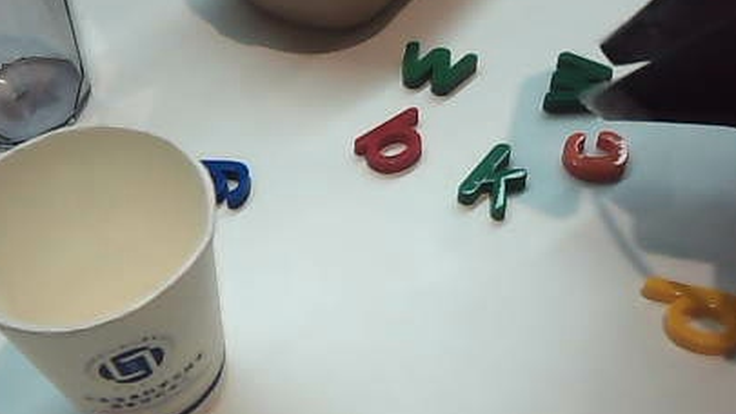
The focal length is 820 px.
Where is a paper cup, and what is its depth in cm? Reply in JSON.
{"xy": [77, 242], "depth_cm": 26.2}
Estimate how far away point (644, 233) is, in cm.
30.2
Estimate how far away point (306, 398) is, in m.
0.278
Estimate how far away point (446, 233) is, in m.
0.312
